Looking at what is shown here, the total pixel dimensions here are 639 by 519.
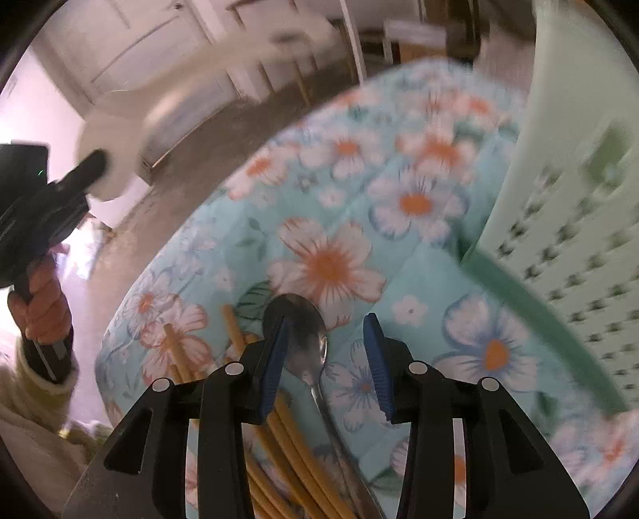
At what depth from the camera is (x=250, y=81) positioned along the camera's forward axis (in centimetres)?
110.9

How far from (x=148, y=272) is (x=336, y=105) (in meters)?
0.269

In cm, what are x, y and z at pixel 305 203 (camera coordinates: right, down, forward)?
(-1.5, -4.4, 17.7)

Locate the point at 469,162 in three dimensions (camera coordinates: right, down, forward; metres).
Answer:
(0.119, -0.084, 0.167)

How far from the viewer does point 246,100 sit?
1308 mm

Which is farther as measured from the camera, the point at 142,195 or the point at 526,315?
the point at 142,195

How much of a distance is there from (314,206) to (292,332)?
3.52 inches

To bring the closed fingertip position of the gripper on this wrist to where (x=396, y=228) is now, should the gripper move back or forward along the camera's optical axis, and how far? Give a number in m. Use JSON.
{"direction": "forward", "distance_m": 0.029}

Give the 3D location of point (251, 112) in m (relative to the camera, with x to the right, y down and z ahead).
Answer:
(-0.444, -0.886, 1.210)

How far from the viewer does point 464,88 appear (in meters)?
0.211

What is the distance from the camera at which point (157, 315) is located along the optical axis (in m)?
0.173

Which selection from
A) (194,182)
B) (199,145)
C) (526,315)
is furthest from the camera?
(199,145)

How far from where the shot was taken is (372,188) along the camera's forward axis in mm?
173

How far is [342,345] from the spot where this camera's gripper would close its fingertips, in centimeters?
1.6

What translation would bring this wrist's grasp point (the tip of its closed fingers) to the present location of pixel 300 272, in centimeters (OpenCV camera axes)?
(-1.7, -3.0, 2.9)

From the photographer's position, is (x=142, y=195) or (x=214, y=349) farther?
(x=142, y=195)

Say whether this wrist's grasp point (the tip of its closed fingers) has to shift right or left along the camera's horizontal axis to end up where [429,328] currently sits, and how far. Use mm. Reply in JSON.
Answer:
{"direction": "right", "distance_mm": 58}

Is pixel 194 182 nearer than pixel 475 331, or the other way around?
pixel 475 331

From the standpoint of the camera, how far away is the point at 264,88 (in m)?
1.181

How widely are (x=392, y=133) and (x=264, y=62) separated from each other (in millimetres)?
1396

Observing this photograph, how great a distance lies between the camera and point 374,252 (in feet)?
0.507

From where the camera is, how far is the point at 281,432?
0.113 m

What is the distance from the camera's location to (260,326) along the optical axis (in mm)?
149

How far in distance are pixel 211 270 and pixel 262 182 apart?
0.275 ft

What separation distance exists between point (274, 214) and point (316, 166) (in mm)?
54

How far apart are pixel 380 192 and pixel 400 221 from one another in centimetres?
2.8

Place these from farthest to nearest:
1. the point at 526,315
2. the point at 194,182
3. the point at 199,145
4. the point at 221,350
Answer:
the point at 199,145, the point at 194,182, the point at 221,350, the point at 526,315
